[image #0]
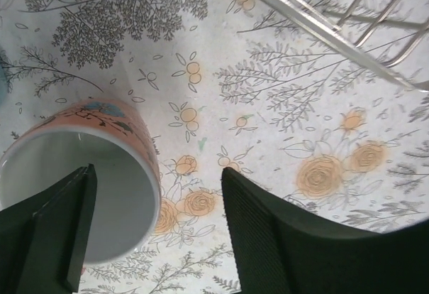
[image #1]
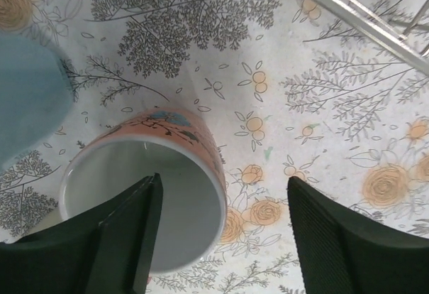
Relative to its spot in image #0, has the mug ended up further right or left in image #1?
right
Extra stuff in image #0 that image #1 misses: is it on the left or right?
right
